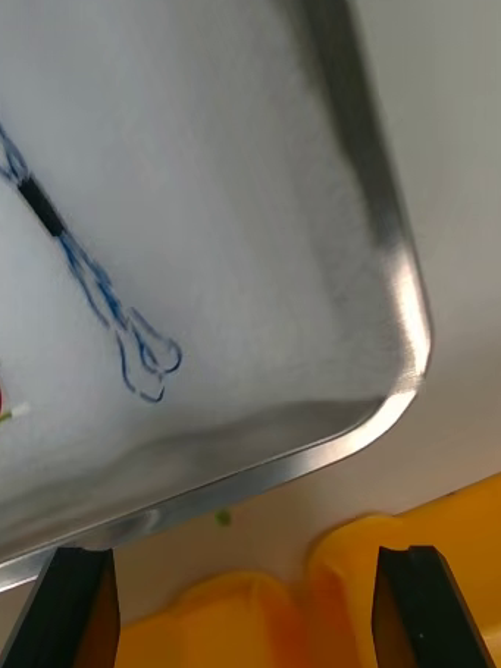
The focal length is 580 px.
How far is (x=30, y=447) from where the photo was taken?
0.654 ft

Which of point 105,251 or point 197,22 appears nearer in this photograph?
point 197,22

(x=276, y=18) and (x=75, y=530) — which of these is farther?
(x=75, y=530)

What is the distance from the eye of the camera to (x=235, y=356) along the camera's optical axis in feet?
0.640

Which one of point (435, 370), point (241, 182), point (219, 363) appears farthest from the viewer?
point (435, 370)

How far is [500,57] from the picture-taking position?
0.170 metres

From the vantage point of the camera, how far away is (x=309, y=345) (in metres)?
0.197

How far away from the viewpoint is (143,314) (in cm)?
18.4

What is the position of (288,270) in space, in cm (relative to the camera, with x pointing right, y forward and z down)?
(1.2, 18.5, -2.0)

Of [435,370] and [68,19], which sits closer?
[68,19]

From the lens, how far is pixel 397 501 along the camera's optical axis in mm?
248

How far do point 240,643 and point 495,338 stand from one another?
14.9cm

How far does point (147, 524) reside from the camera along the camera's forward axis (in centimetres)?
19.0

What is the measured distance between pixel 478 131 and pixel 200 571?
200 mm

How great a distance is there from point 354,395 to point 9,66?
0.452 ft

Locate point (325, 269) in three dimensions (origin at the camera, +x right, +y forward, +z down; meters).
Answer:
(0.024, 0.186, -0.021)

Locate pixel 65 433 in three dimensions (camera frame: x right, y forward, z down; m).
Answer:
(-0.062, 0.199, 0.033)

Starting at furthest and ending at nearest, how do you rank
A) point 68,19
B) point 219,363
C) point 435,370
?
point 435,370
point 219,363
point 68,19

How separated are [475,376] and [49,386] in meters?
0.156

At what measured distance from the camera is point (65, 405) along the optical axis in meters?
0.194

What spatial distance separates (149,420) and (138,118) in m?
0.099

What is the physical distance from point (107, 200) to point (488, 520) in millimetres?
186

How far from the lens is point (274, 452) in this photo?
0.186m
